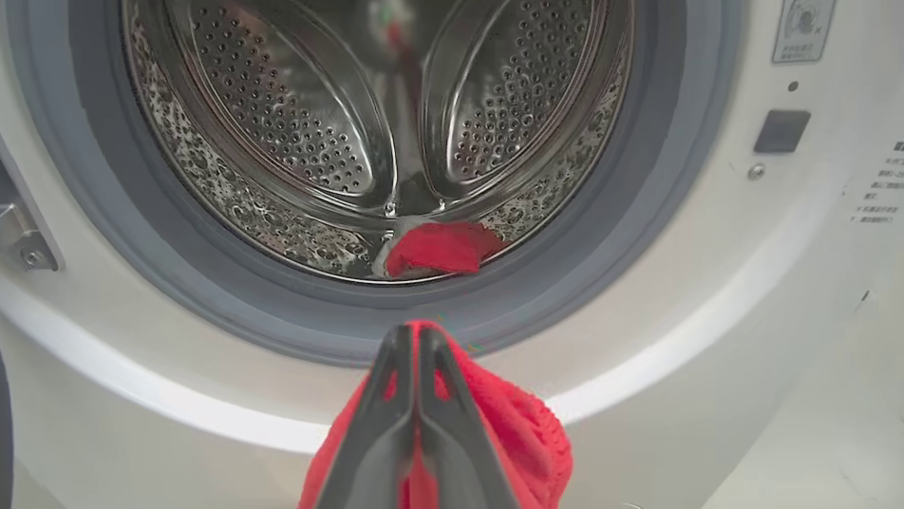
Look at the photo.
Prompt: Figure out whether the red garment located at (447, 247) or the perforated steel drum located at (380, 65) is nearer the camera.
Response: the red garment

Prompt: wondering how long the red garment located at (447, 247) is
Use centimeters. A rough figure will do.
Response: around 8 centimeters

